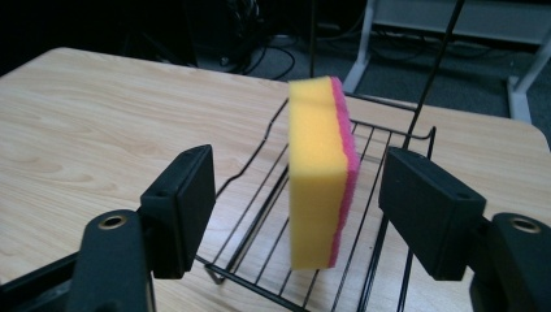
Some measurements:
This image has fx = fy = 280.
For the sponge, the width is 2.8 centimetres.
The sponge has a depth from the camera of 12.0 centimetres.
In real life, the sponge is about 12.2 centimetres long.
